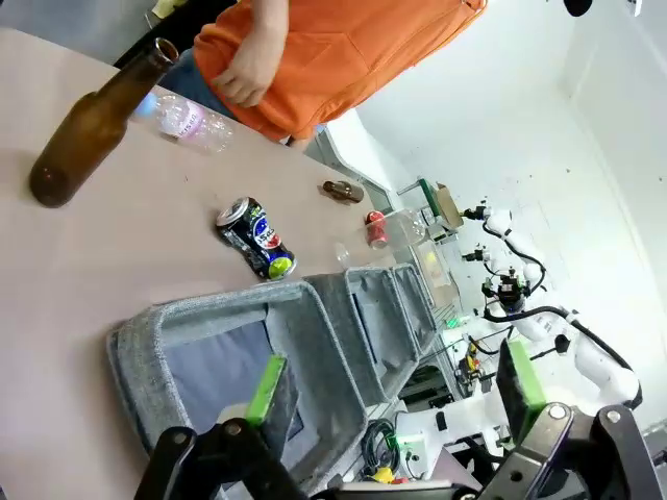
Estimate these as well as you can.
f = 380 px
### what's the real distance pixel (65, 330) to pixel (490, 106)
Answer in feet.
12.7 feet

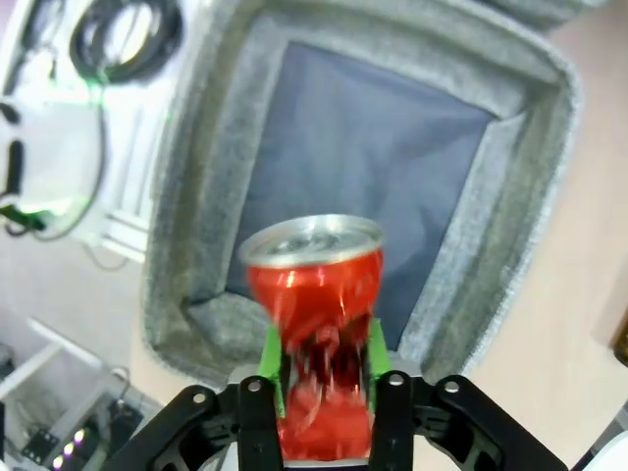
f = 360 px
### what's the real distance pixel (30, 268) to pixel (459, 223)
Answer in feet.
4.9 feet

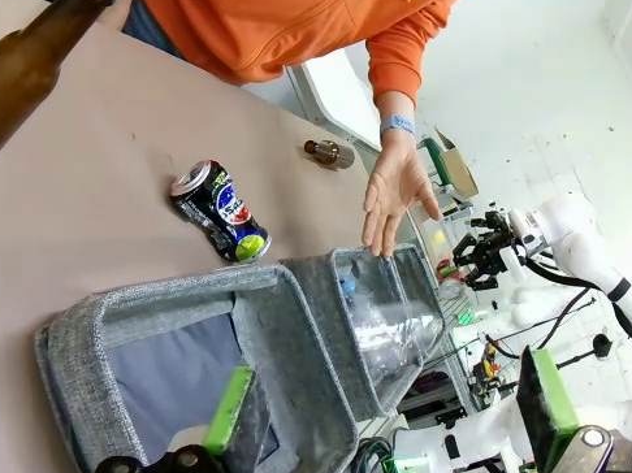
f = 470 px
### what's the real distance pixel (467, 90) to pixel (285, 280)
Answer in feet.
12.1 feet

